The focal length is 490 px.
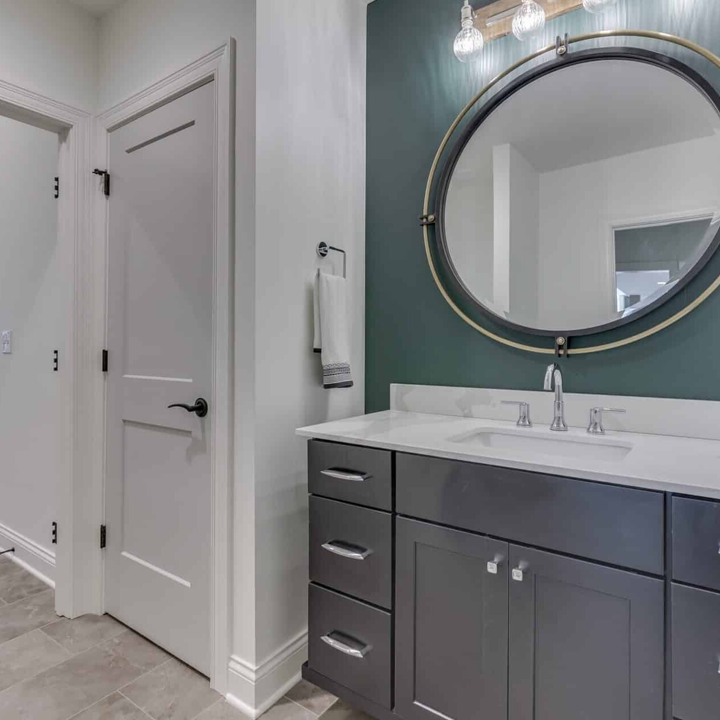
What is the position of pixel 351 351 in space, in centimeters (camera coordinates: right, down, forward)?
(-3, -4, 199)

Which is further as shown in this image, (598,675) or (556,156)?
(556,156)

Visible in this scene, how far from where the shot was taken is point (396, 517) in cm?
133

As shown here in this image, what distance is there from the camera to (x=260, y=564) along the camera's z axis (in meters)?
1.57

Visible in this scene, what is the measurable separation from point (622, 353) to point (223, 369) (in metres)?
1.26

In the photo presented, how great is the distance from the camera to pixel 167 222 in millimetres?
1824

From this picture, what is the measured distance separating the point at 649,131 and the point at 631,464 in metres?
1.02

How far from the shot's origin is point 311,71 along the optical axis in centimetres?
176

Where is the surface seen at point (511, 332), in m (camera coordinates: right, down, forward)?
(0.52, -0.10, 1.69)

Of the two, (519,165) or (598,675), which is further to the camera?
(519,165)

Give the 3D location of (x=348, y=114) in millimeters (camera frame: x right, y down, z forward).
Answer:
(-46, -1001, 1977)

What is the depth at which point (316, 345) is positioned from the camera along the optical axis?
1.72 metres

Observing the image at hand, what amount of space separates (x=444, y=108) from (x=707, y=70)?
2.70 feet

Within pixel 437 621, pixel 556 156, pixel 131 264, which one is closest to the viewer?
pixel 437 621

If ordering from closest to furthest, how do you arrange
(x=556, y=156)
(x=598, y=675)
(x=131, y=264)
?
(x=598, y=675)
(x=556, y=156)
(x=131, y=264)

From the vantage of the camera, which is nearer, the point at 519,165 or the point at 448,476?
the point at 448,476

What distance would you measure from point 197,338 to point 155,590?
1.00m

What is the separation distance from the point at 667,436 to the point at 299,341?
1171 millimetres

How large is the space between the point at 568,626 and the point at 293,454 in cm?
96

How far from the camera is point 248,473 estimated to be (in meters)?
1.56

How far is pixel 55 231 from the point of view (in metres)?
2.26

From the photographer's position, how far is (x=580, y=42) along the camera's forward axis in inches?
60.6

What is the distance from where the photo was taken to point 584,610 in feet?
3.41
